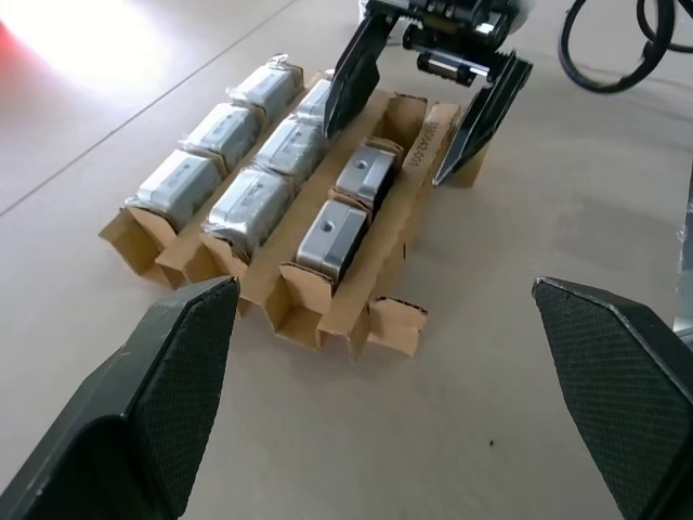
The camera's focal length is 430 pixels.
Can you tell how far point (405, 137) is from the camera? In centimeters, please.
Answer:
Close to 27.7 cm.
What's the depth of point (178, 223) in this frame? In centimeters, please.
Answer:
About 21.6 cm from the camera.
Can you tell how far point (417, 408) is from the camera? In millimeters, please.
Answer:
Estimated at 183 mm.
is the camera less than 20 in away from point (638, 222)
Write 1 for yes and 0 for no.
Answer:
1
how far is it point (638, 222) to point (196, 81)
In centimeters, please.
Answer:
33.5 cm or so.
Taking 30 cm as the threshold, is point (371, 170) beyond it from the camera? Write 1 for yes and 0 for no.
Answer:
0
